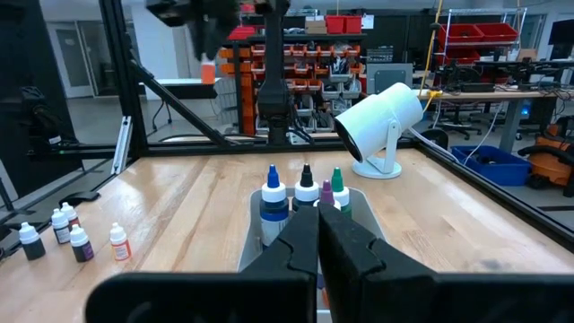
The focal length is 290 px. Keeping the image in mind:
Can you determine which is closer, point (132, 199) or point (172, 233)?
point (172, 233)

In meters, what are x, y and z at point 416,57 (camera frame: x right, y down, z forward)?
(1.651, -1.352, 3.721)

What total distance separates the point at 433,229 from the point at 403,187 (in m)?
0.14

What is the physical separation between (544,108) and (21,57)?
497.7 centimetres

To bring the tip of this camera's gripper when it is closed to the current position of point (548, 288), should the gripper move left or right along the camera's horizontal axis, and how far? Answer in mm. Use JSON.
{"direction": "right", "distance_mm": 21}

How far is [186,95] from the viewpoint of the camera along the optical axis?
3.54 meters

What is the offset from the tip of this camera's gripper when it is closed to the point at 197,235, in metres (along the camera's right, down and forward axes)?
(-0.141, 0.086, 0.311)

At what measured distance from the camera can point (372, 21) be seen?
366.4 cm

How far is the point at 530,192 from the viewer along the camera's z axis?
2270 millimetres

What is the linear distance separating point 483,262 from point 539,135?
9.072 ft

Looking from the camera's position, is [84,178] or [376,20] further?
[376,20]

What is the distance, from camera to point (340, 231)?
80 millimetres

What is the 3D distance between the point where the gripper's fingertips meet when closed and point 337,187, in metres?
0.21

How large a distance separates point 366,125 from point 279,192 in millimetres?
294

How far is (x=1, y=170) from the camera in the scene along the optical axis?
215.8 cm

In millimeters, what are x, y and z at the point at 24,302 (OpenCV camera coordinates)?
(-280, 148, 308)

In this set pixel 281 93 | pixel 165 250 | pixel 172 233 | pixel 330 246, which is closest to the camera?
pixel 330 246

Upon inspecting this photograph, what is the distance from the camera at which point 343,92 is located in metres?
2.20

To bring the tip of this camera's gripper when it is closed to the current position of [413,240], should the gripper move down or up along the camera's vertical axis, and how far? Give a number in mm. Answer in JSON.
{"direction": "down", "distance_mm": 87}

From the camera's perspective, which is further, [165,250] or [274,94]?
[274,94]

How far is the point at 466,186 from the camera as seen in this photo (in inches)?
21.51

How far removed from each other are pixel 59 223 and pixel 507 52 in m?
4.47

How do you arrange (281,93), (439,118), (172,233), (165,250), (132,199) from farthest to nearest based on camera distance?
(439,118) → (281,93) → (132,199) → (172,233) → (165,250)

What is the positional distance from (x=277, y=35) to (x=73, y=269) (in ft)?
1.92

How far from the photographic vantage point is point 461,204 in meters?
0.49

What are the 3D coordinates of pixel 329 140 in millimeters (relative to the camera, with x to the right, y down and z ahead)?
(113, -62, 798)

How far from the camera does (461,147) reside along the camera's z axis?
280.4 centimetres
